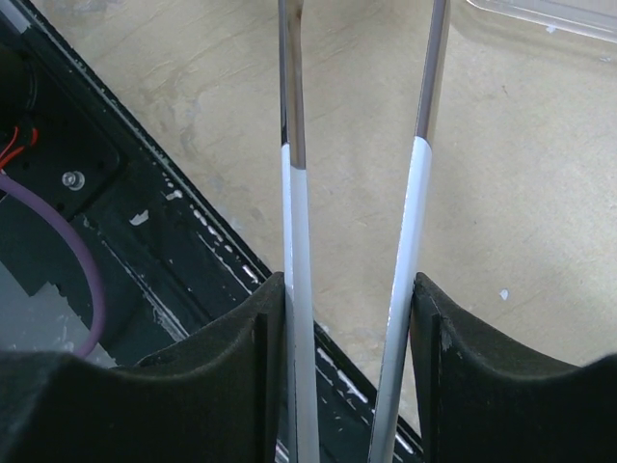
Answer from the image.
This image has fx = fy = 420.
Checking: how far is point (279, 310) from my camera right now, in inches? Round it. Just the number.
5
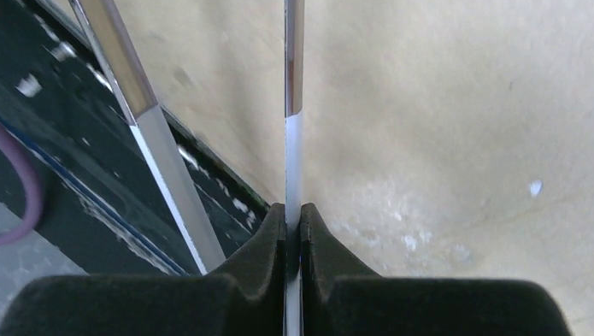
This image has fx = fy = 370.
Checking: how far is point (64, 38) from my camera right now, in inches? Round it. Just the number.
7
